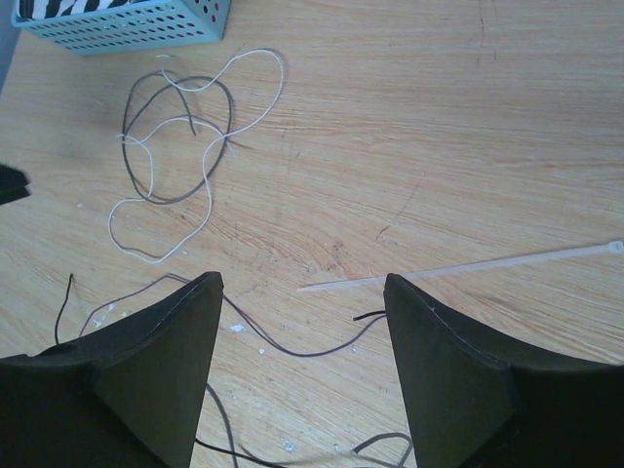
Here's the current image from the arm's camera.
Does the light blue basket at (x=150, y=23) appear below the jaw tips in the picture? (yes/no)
no
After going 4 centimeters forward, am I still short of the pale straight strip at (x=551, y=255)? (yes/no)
yes
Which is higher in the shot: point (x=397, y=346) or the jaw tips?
the jaw tips
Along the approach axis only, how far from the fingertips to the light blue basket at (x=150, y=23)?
37.4 centimeters
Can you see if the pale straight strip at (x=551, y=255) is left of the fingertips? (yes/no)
no
